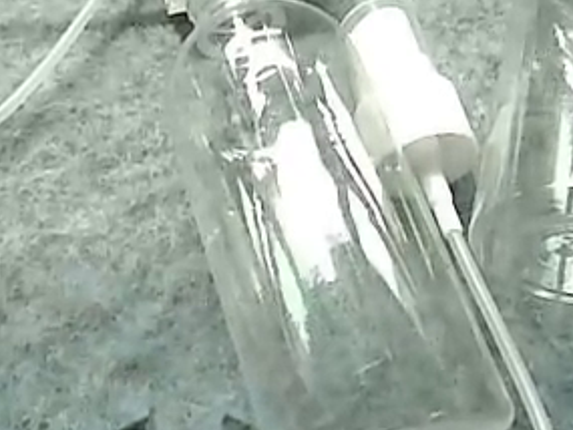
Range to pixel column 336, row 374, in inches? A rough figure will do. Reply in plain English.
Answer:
The camera sees pixel column 336, row 374 at a depth of 6 inches.
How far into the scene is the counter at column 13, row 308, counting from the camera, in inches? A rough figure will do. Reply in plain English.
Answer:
From the lens, the counter at column 13, row 308 is about 7 inches away.
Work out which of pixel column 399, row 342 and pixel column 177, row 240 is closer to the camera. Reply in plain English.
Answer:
Looking at pixel column 399, row 342 and pixel column 177, row 240, what sits nearer the lens is pixel column 399, row 342.
